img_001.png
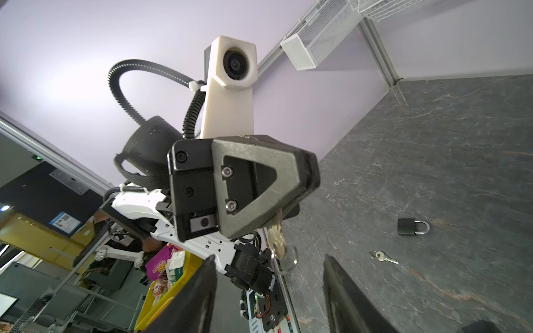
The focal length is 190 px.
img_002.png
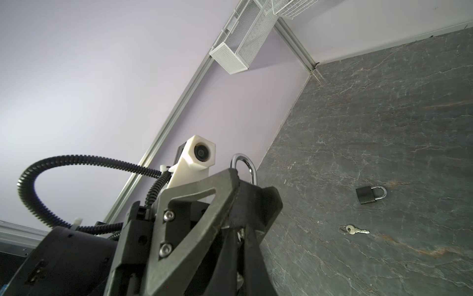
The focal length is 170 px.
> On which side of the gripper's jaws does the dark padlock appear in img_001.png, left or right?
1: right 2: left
1
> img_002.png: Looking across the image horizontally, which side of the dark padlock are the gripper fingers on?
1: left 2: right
1
